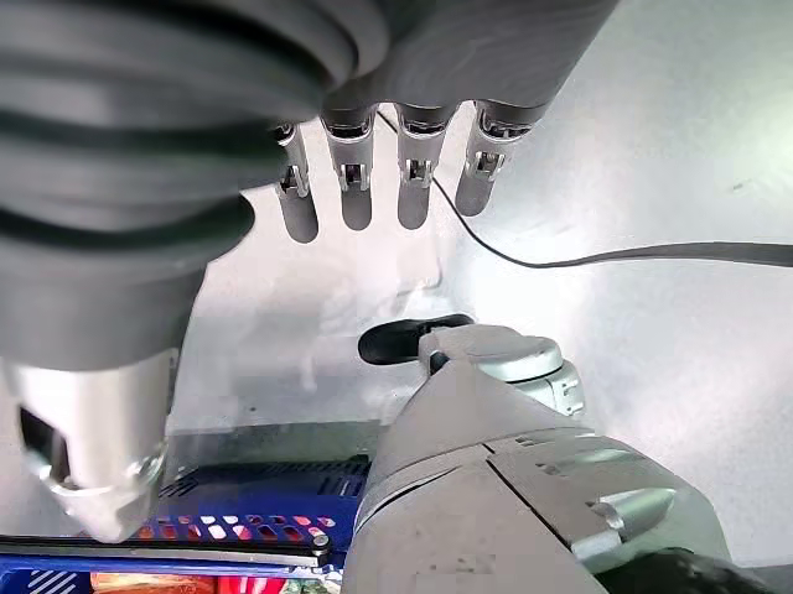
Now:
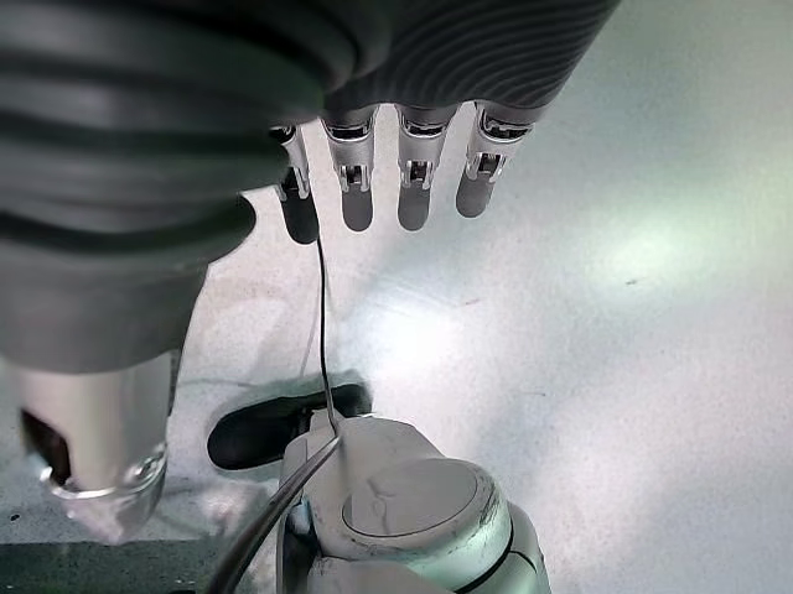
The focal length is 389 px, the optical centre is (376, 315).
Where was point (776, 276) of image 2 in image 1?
out of view
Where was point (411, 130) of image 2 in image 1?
on the gripper
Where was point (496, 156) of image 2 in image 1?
on the gripper
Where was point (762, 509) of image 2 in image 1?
out of view
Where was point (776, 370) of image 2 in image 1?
out of view
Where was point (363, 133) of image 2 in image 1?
on the gripper
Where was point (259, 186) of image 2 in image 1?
on the gripper
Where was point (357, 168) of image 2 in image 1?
on the gripper
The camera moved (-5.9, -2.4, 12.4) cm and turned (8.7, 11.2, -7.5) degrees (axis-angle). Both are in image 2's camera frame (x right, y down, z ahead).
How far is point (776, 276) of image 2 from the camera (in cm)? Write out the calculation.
In image 1: out of view, so can't triangulate
Estimated depth ≈ 71.2 cm
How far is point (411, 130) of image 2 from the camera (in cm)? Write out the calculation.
In image 1: it moves with the camera, so can't triangulate
Estimated depth ≈ 13.9 cm
